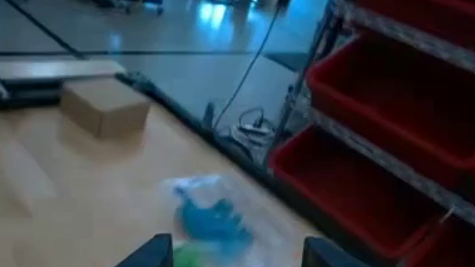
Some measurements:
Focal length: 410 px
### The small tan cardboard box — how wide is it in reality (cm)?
Just about 15 cm.

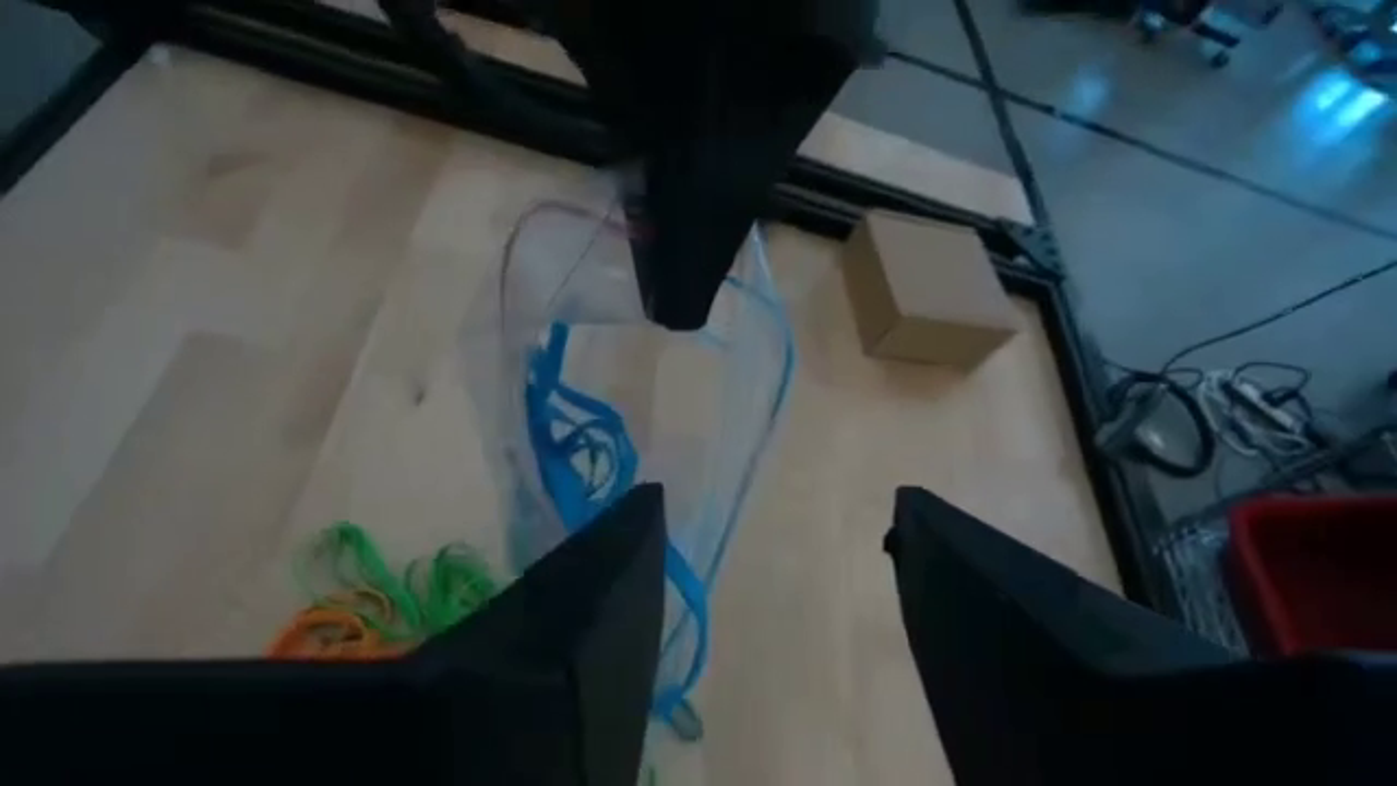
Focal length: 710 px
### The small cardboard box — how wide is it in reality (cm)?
Just about 13 cm.

